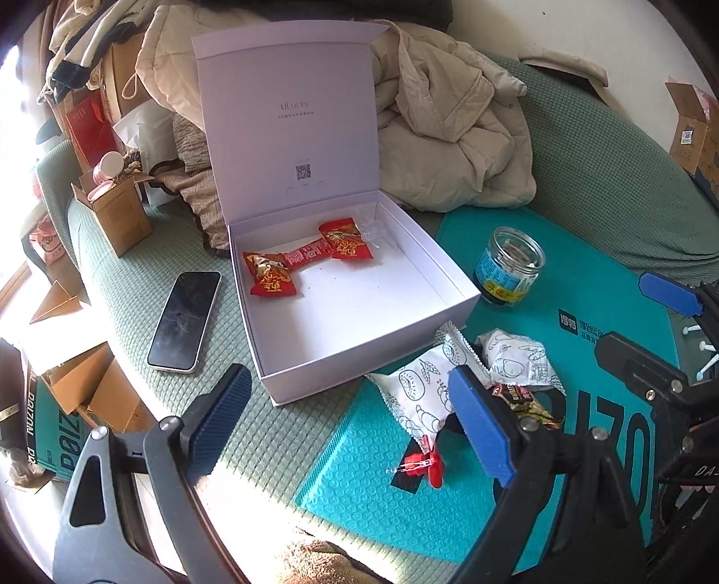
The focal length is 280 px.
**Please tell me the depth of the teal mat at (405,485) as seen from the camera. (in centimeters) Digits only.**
18.6

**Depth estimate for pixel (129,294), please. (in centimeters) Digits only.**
30.3

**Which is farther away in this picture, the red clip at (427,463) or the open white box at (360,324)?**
open white box

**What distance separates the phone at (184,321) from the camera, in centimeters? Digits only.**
27.9

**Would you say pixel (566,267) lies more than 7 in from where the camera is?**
Yes

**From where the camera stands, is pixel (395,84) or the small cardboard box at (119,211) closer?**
small cardboard box at (119,211)

